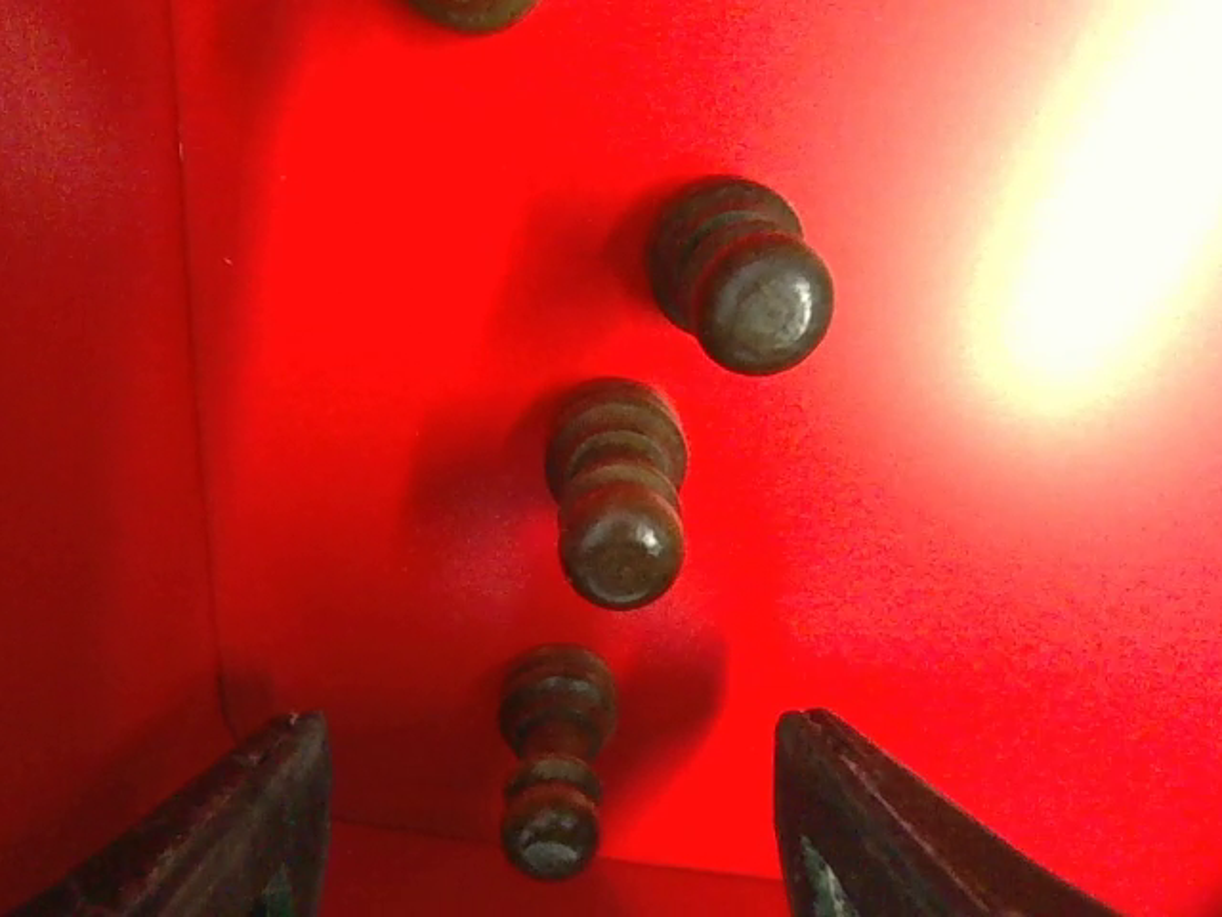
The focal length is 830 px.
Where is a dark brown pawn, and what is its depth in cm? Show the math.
Position in the image: (617, 449)
Opposite edges: (554, 494), (676, 494)
Apparent span = 676 − 554 = 122 px
Real span ≈ 1.2 cm
Depth = focal length × real span / apparent span = 830 × 1.2 / 122 = 8.2 cm
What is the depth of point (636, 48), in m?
0.078
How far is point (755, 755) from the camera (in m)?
0.113
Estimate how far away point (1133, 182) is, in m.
0.080
